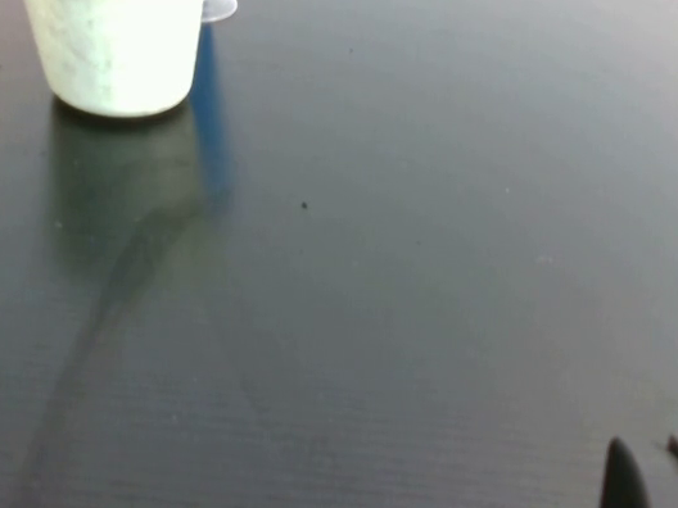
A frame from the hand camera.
Estimate how far the surface at (221, 370) lies from the pale green cup at (118, 30) in the physical scene. Round it.
About 6 inches apart.
How far does the surface at (48, 164) lie from the point of view of this shot? Round it.
About 12 inches.
The surface at (439, 39) is how far from the camera? Round it.
18 inches, roughly.
the depth at the pale green cup at (118, 30)? Round it.
Approximately 12 inches.
Find the depth of the surface at (140, 186). Round it.
12 inches from the camera.
The surface at (221, 370) — depth? Round it.
The depth is 9 inches.
What's the depth of the surface at (43, 104) in this frame? Round it.
The surface at (43, 104) sits about 13 inches away.
Which object has the greater depth, the surface at (344, 268) or the surface at (212, 66)?
the surface at (212, 66)
